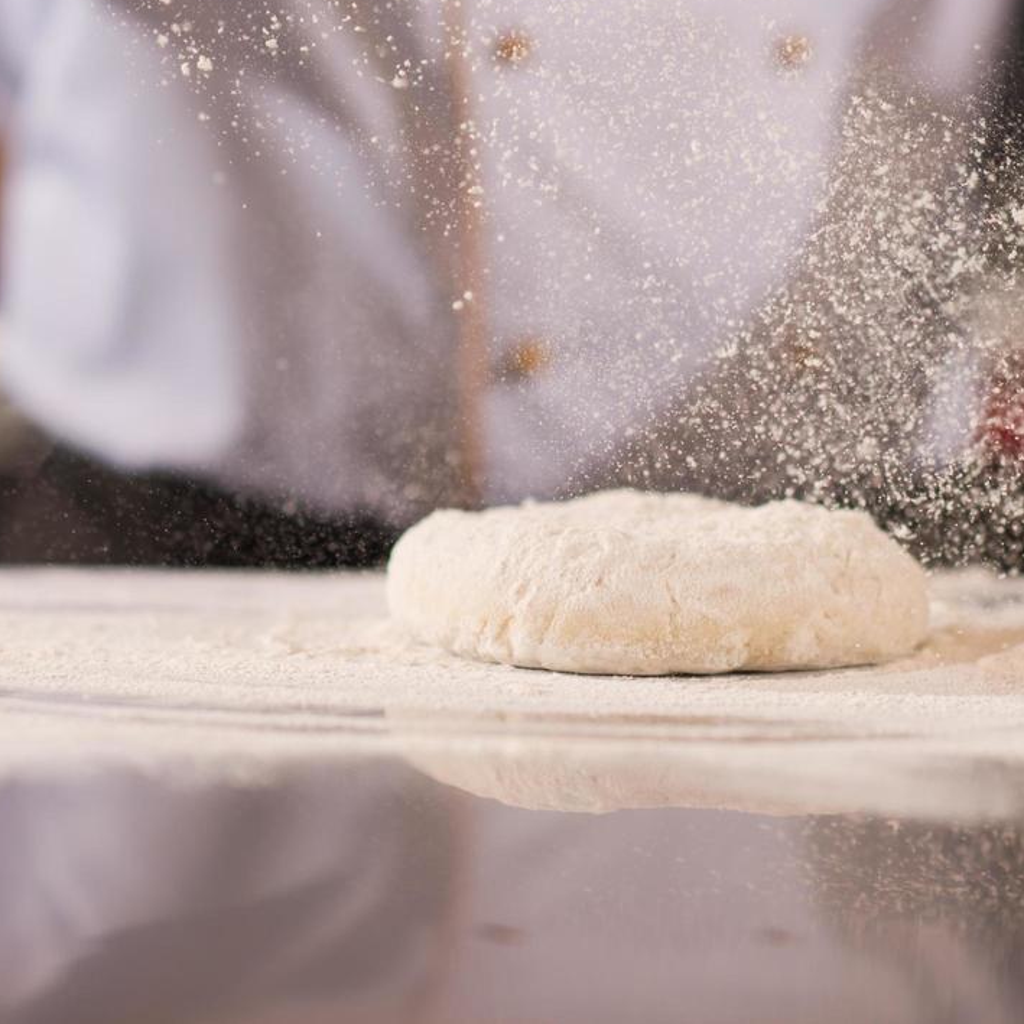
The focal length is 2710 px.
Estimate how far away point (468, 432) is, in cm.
110.7
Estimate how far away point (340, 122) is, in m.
1.061
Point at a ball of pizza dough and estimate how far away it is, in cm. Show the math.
Location: (659, 588)
Edge pixels: (392, 579), (926, 592)
Size in pixels = sqrt((926 - 392)^2 + (592 - 579)^2) = 534 px
True size ≈ 17.0 cm
Distance = focal length * true size / size in pixels = 2710 * 17.0 / 534 = 86.3 cm
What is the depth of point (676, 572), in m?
0.849
